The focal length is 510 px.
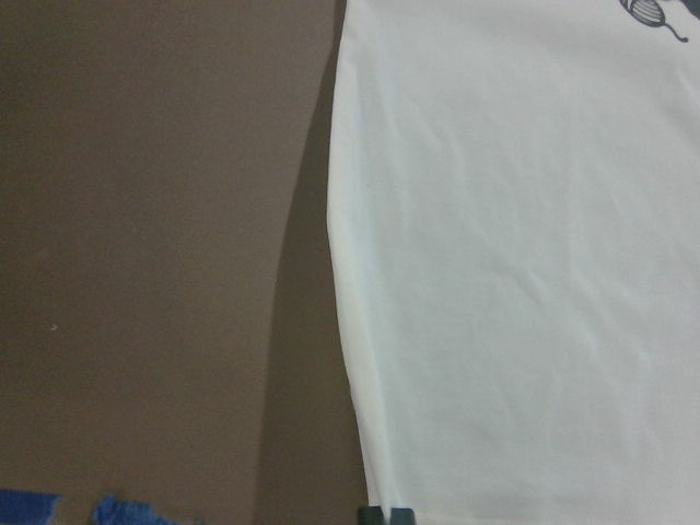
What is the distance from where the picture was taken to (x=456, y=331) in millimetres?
209

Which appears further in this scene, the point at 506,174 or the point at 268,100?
the point at 506,174

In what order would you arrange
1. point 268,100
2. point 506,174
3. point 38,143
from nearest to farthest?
1. point 38,143
2. point 268,100
3. point 506,174

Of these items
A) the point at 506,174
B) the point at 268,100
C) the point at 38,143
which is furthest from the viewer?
the point at 506,174

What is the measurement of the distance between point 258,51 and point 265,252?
0.080 metres

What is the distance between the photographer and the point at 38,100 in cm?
17.4

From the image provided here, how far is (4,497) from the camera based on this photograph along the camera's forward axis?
0.510ft

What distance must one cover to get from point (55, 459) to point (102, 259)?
2.58 inches

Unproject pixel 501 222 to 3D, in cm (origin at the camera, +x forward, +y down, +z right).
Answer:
(22.3, -1.9, 6.6)

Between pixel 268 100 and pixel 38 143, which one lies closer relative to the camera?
pixel 38 143

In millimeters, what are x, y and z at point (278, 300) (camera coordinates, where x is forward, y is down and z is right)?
(190, 13, -27)

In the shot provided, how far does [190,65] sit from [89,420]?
0.131 meters

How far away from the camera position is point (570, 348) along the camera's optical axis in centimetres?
22.5

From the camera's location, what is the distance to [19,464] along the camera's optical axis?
15.8 centimetres

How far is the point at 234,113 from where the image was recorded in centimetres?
19.4

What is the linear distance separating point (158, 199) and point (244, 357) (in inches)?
2.53

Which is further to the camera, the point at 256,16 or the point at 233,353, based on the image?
the point at 256,16

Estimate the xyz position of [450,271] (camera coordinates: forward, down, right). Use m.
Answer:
(0.212, 0.003, 0.041)

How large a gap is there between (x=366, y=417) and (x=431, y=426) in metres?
0.028

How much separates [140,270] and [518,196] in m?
0.161

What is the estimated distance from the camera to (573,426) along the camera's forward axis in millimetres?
219

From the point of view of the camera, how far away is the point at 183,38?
192 mm

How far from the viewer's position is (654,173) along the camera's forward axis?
256mm
